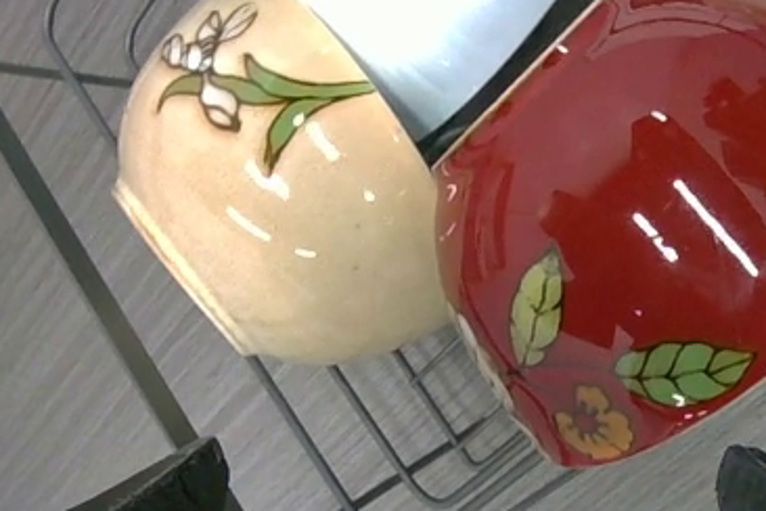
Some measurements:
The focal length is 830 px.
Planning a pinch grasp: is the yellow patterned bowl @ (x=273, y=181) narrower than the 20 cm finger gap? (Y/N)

Y

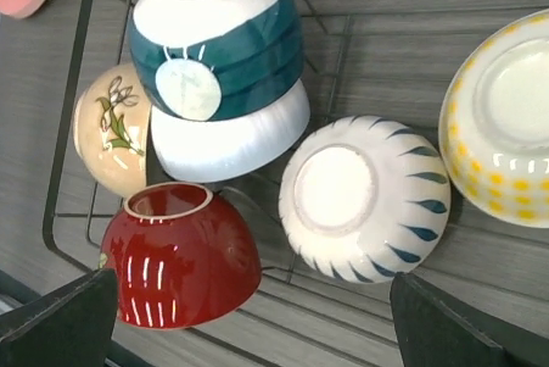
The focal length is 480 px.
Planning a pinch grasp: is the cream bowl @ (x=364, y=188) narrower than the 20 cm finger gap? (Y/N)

Y

